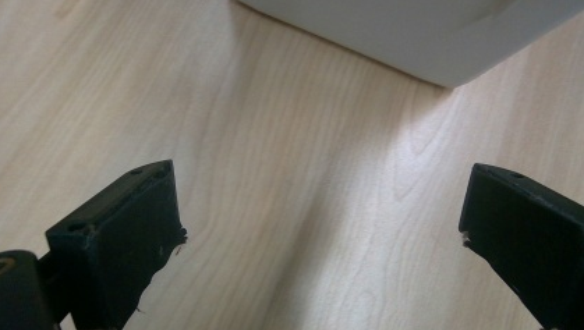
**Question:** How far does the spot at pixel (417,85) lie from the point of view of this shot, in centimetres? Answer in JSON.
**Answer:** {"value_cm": 18}

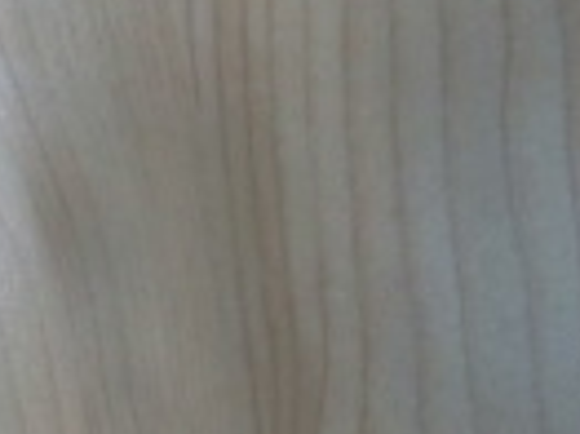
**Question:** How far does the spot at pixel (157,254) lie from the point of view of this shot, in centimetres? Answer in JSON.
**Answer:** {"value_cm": 15}

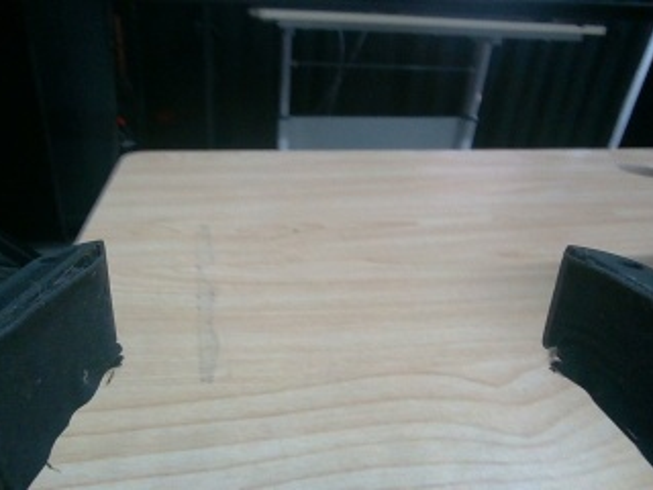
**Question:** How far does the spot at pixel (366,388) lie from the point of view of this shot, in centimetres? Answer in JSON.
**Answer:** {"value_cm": 18}

